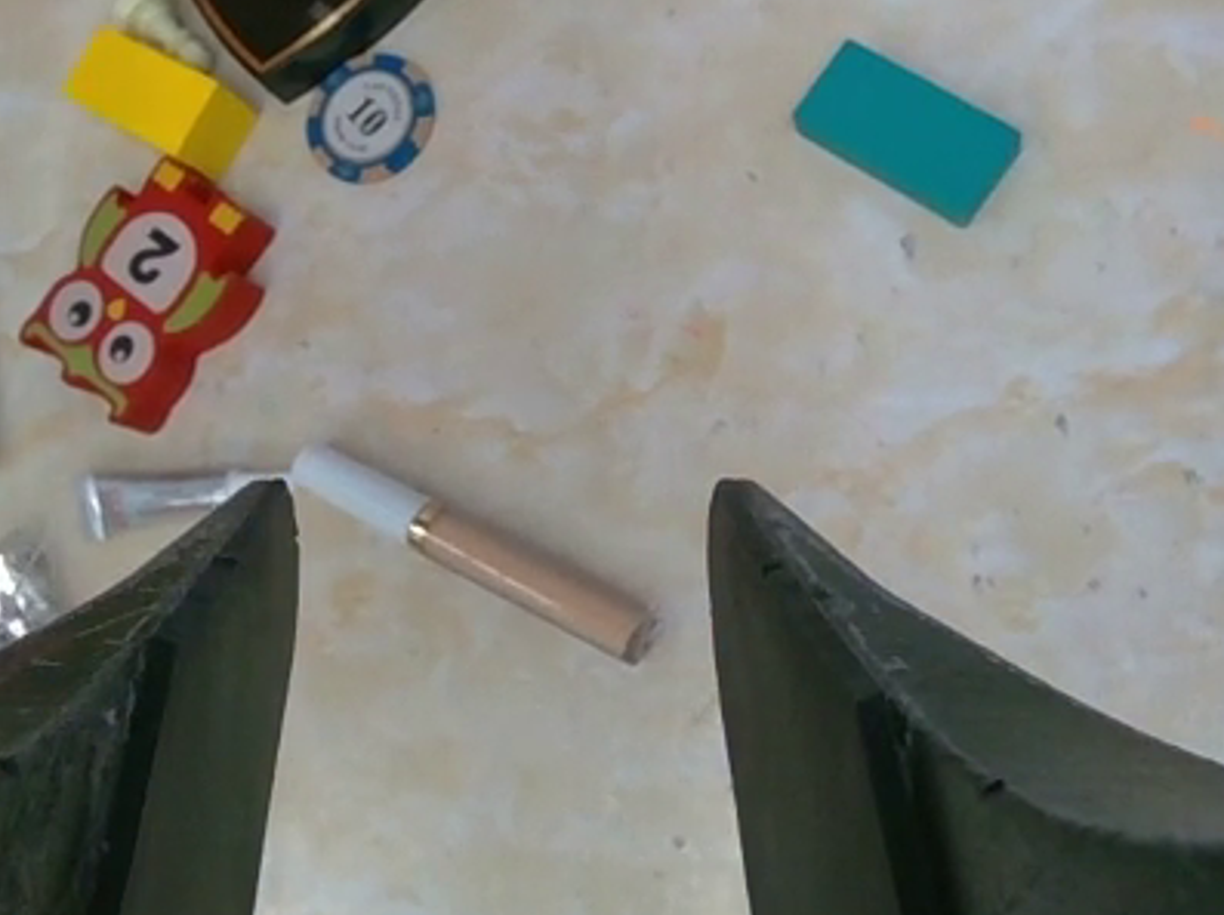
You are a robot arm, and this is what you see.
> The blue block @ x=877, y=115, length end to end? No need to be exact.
5 cm
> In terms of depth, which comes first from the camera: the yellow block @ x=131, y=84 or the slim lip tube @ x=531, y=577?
the slim lip tube
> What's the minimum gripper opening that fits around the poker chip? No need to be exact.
4 cm
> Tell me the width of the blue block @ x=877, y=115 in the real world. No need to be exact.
3 cm
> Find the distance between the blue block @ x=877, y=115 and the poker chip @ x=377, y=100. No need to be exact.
14 cm
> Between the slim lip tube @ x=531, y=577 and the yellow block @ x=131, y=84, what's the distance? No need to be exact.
19 cm
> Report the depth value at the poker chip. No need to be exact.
39 cm
